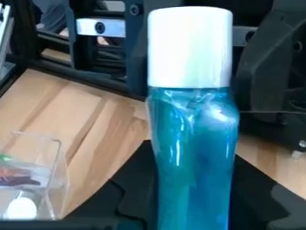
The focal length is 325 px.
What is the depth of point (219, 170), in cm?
8.2
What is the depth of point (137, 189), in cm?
7.1
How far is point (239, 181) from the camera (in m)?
0.08
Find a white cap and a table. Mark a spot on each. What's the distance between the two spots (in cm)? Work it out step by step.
White cap: at (190, 45), depth ≈ 8.5 cm
Table: at (108, 133), depth ≈ 43.4 cm
Difference in the image plane ≈ 9.1 cm
Depth difference = 43.4 − 8.5 = 34.9 cm
Straight-line distance = √(difference in the image plane² + depth difference²) = √(9.1² + 34.9²) = 36.1 cm
